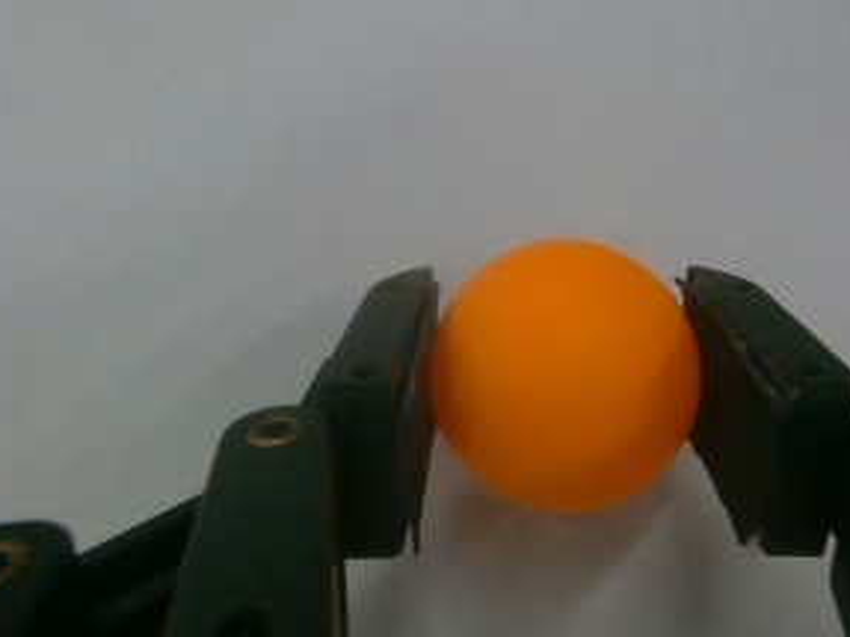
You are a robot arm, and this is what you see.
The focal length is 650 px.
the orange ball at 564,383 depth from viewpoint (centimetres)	7.2
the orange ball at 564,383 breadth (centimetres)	3.4
